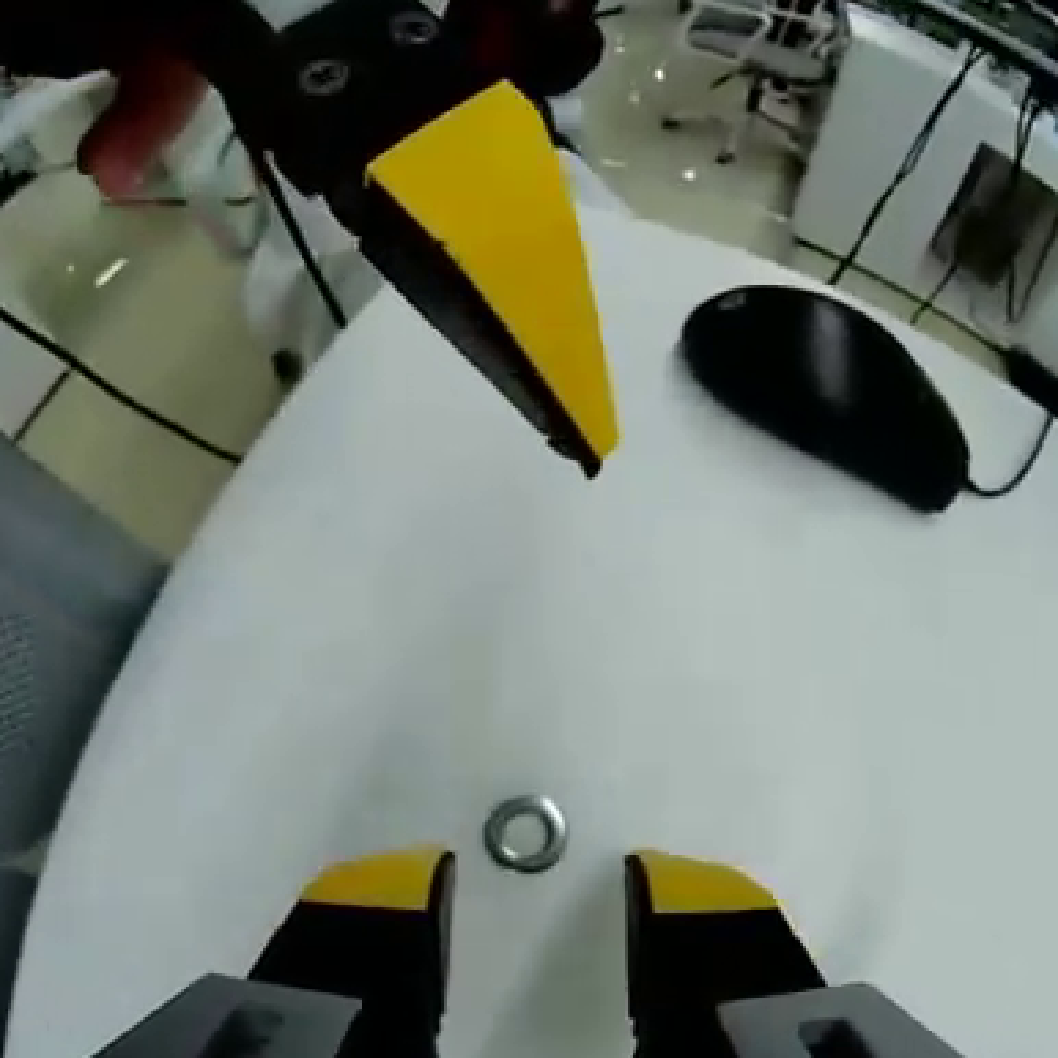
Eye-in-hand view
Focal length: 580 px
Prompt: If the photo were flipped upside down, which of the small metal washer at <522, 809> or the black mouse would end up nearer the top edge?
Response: the small metal washer

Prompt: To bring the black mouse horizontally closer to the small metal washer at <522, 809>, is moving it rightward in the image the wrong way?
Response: yes

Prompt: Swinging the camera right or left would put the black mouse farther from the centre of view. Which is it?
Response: left

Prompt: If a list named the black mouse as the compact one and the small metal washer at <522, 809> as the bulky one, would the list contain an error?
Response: yes

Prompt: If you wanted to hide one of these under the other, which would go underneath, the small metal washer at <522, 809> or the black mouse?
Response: the small metal washer

